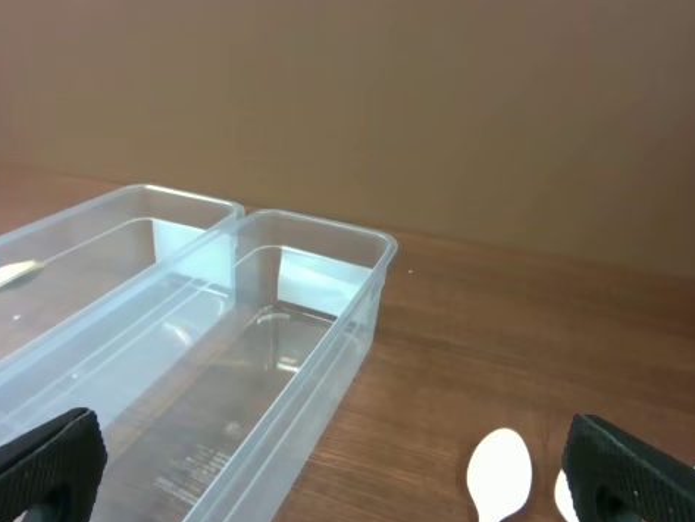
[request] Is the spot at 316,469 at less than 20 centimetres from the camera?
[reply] no
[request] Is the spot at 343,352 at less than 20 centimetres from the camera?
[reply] no
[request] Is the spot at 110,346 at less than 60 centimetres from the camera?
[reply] yes
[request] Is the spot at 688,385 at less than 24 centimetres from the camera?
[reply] no
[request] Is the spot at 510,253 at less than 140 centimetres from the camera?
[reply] yes
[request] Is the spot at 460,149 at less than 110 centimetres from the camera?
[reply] yes
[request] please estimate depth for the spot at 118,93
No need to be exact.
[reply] approximately 66 centimetres
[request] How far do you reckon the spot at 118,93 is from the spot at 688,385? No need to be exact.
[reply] approximately 75 centimetres
